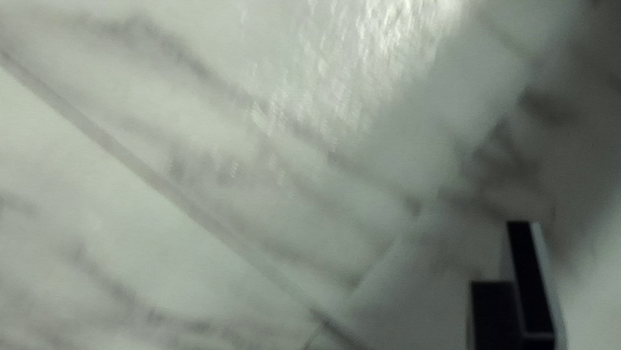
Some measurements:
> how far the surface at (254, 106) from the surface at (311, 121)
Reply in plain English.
The direct distance between the surface at (254, 106) and the surface at (311, 121) works out to 24 millimeters.
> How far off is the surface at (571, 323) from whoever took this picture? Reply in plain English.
The camera depth at the surface at (571, 323) is 359 millimeters.
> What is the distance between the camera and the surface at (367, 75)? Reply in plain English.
The depth of the surface at (367, 75) is 313 millimeters.
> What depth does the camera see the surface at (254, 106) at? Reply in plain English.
In this image, the depth of the surface at (254, 106) is roughly 305 millimeters.
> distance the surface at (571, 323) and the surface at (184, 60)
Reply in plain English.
From the surface at (571, 323) to the surface at (184, 60) it is 225 millimeters.
